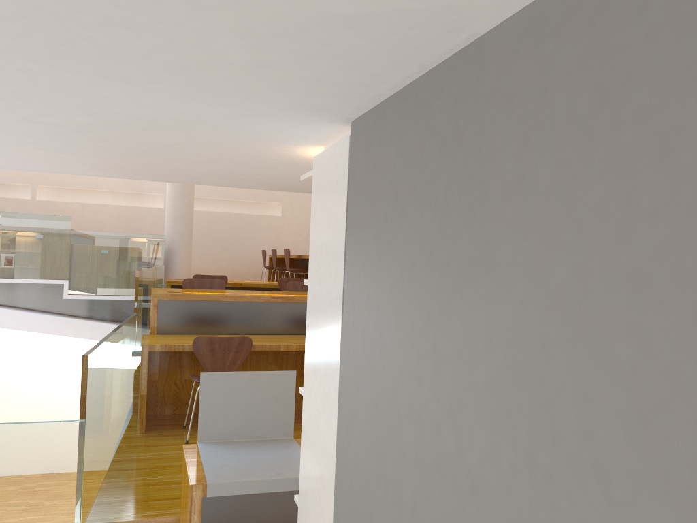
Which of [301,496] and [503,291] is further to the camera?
[301,496]

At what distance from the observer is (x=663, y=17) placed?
561 mm

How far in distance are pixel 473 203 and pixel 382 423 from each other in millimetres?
515

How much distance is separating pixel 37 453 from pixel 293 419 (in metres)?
1.11

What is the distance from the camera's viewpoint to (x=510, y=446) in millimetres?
764

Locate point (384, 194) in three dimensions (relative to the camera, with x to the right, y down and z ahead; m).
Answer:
(0.07, -0.14, 1.22)

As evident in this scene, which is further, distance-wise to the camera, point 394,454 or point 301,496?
point 301,496

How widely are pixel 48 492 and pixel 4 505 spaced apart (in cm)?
17

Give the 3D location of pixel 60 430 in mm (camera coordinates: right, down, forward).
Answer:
(-1214, 712, 2542)

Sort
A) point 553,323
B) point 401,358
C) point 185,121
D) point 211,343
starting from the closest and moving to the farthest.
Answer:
point 553,323 < point 401,358 < point 185,121 < point 211,343

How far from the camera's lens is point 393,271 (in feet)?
3.81

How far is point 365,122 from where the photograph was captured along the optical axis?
135cm

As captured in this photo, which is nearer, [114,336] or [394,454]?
[394,454]

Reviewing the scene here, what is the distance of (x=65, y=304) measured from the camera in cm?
741

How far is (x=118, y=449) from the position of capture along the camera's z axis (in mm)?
3727

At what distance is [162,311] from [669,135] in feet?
14.5

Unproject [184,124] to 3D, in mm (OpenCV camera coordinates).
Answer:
(-424, -353, 1563)

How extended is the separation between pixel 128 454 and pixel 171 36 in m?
3.27

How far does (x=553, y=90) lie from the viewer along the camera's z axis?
28.0 inches

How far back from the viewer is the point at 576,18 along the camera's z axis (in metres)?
0.68

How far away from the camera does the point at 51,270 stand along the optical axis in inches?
280

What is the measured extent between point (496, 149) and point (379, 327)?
0.51 meters

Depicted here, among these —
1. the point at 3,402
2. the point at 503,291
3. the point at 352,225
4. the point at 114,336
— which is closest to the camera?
the point at 503,291
